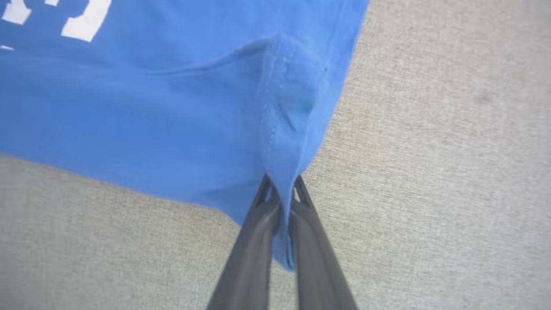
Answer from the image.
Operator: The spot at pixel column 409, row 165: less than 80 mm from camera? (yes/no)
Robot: no
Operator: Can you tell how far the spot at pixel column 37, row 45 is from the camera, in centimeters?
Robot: The depth is 14.6 cm.
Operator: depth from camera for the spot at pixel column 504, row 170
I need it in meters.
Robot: About 0.151 m.
